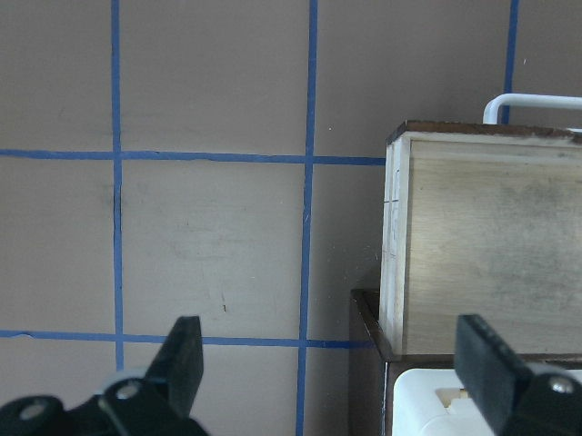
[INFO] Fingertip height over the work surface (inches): 14.9
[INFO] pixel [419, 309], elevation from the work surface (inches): 5.0
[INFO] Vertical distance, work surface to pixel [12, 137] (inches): 0.0
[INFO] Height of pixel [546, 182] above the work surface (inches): 4.5
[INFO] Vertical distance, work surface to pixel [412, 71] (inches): 0.0
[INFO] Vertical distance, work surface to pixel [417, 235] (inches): 4.7
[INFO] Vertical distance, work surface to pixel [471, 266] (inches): 4.9
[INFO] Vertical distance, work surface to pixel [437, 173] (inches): 4.5
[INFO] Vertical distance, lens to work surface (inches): 21.0
